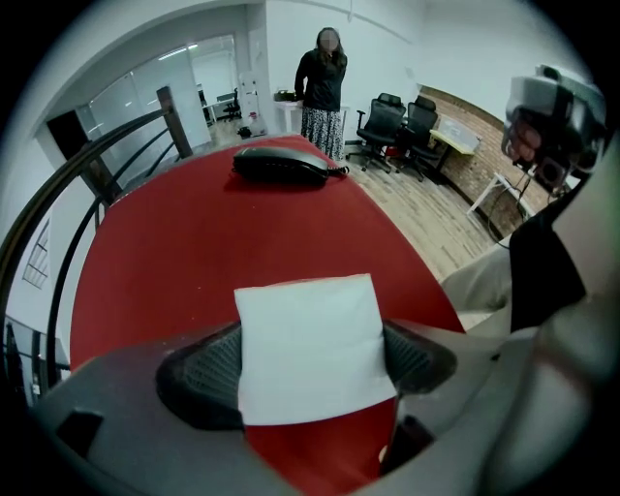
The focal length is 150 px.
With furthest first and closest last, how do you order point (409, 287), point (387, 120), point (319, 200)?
point (387, 120) → point (319, 200) → point (409, 287)

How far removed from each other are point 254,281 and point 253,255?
39mm

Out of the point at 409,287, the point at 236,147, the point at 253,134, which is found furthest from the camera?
the point at 253,134

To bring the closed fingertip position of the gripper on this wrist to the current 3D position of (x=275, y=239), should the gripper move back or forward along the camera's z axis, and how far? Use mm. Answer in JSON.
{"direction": "forward", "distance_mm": 100}

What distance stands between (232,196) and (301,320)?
28.2 centimetres

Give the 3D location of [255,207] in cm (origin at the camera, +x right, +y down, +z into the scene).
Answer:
(-10.3, -7.3, 24.5)

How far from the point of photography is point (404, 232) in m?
1.256

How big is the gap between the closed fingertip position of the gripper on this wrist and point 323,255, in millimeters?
100

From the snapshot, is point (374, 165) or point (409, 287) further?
point (374, 165)

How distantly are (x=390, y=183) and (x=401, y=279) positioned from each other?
1988 mm

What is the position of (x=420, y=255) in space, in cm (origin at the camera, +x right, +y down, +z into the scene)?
(96.8, 6.1, 113.3)

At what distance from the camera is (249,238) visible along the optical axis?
0.209 m

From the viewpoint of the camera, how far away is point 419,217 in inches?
54.71

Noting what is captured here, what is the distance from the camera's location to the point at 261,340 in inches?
2.76

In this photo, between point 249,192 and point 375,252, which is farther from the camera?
point 249,192

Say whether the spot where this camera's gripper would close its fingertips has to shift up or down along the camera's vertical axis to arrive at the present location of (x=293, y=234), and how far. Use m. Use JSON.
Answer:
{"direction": "up", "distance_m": 0.074}

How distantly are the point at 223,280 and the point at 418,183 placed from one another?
8.326 ft

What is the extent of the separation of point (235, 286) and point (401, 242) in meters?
0.255

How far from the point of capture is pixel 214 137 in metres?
2.808

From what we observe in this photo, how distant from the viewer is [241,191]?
27.0 centimetres

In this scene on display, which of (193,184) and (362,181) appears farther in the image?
(362,181)

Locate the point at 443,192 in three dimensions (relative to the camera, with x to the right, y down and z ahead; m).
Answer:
(2.048, -0.888, 1.754)

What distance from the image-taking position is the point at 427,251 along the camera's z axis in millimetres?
1156

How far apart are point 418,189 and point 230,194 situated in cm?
228.6

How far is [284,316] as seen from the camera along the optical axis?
0.254 feet

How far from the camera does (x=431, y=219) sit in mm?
1389

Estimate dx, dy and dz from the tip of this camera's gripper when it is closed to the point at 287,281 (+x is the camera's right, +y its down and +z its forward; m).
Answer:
(-0.040, -0.012, 0.068)
